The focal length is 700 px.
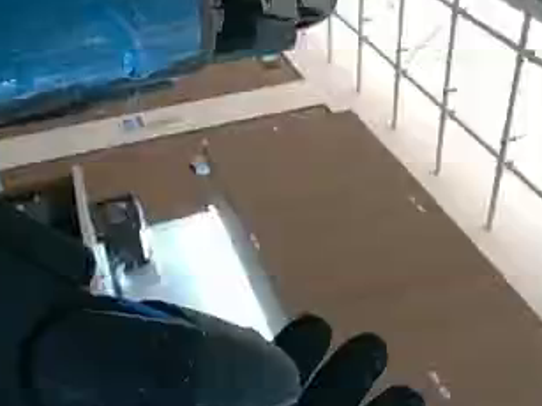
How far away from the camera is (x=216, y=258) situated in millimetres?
3125

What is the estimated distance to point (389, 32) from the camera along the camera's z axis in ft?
14.058

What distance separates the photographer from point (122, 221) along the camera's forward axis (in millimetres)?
3223

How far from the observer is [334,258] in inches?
116.22

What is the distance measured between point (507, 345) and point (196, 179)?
1780mm

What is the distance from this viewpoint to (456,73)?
3804 mm

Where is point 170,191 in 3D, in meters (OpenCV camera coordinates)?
(-0.522, -0.058, 3.551)

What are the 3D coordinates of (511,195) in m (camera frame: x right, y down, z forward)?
(1.148, -0.036, 3.416)

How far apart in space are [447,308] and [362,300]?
0.318 metres

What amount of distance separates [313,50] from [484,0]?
5.370 ft

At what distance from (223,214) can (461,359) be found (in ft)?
4.301

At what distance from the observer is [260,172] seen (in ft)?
11.637

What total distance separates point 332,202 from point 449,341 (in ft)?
3.229

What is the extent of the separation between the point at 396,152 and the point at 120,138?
5.123 ft

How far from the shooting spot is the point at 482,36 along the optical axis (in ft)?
11.759

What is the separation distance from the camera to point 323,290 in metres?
2.795

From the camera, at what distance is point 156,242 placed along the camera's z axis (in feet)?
10.614

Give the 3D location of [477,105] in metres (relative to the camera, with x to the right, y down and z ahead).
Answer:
(1.056, -0.502, 3.657)
